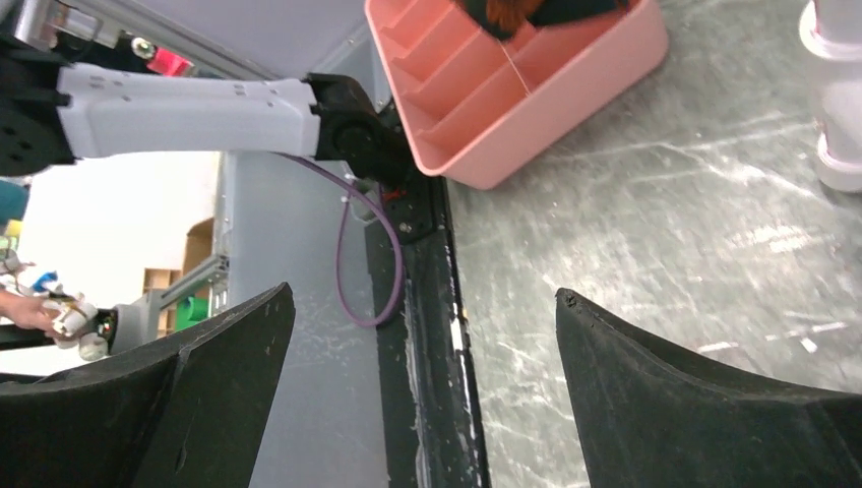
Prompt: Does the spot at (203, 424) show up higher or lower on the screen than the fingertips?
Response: Lower.

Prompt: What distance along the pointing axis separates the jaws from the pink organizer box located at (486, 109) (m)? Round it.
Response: ~0.29 m.

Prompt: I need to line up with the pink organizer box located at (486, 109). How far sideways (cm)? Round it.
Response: 5 cm to the right.

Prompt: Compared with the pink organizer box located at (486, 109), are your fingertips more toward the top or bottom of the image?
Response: Bottom.

